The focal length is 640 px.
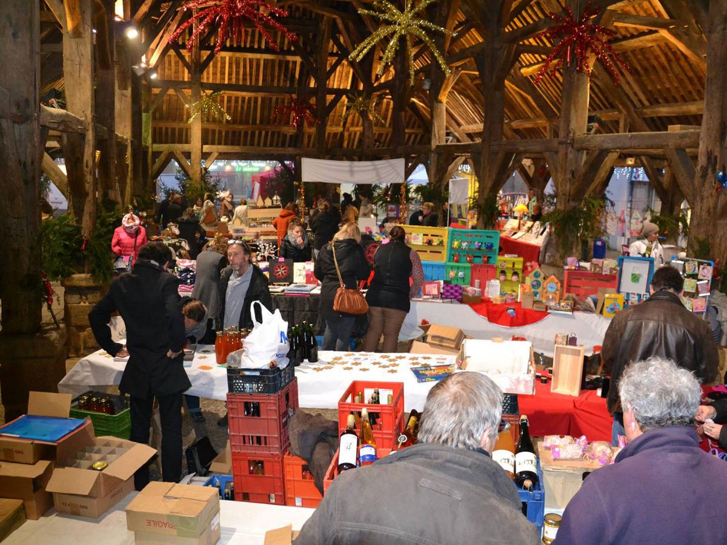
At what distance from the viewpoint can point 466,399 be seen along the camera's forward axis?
5.63 feet

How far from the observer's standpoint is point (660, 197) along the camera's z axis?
12.6 metres

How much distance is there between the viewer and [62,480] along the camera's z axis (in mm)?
2713

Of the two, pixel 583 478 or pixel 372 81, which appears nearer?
pixel 583 478

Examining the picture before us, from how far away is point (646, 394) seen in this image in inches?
73.6

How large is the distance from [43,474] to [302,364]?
75.6 inches

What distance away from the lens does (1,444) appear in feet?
9.16

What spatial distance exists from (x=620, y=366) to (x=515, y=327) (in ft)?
9.88

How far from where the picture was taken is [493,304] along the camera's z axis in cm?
682

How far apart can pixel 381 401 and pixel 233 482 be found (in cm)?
91

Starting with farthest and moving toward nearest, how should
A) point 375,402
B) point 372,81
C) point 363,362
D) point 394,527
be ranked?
point 372,81 > point 363,362 > point 375,402 > point 394,527

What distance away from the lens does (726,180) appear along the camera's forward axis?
632 cm

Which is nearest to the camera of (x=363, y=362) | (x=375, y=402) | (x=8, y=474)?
(x=8, y=474)

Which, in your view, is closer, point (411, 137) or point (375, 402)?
point (375, 402)

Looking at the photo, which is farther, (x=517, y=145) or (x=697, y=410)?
(x=517, y=145)

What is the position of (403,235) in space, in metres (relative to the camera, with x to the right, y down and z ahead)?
(0.37, -0.34, 5.87)

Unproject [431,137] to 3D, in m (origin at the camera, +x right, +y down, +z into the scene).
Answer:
(1.42, -2.83, 13.31)

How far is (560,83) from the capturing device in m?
13.3

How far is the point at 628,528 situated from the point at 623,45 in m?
11.3

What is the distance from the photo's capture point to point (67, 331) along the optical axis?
22.1 ft

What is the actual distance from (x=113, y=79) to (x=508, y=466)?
27.1ft

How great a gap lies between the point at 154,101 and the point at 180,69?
66.8 inches

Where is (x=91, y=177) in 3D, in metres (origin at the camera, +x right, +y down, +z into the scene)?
(-3.07, -1.07, 7.21)
